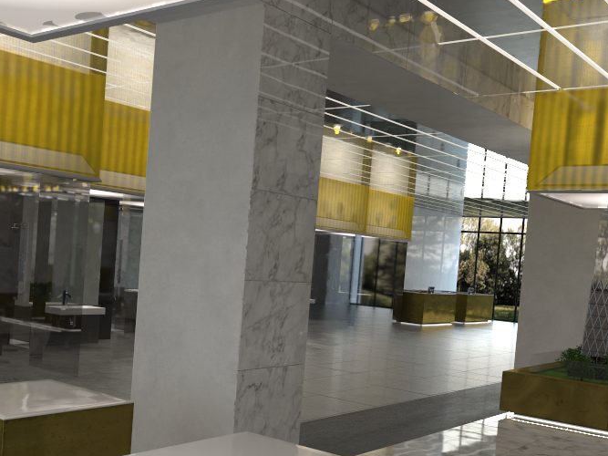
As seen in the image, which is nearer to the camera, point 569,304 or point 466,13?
point 466,13

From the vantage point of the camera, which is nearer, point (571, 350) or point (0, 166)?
point (0, 166)

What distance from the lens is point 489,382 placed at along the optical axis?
19.9 meters

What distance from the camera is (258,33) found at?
342 inches

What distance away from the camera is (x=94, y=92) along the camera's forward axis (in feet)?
48.0

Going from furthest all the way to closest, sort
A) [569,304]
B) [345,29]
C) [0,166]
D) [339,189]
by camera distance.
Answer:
[339,189] > [569,304] > [0,166] > [345,29]

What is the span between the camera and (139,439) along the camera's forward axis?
9.22 metres

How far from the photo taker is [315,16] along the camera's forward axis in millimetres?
9523

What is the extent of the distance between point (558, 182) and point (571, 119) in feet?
3.63

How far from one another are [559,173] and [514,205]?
82.1 ft

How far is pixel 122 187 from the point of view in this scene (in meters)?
17.5

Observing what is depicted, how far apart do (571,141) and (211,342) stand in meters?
8.67

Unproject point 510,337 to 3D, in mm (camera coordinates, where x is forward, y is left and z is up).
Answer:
(34936, -8455, -4697)

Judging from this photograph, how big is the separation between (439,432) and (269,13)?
24.9 feet

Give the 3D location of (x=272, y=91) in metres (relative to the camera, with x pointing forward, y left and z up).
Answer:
(8.84, 0.37, 1.50)

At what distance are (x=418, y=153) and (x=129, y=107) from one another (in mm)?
9284

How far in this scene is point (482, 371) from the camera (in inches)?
866

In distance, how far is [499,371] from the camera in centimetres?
2238

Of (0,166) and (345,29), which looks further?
(0,166)

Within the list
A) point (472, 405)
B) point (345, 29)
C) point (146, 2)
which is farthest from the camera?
point (472, 405)

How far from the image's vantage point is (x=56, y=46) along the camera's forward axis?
12704 mm

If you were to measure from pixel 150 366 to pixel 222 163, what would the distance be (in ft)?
8.50

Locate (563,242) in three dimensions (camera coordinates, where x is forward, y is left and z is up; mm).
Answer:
(20597, -6153, -399)
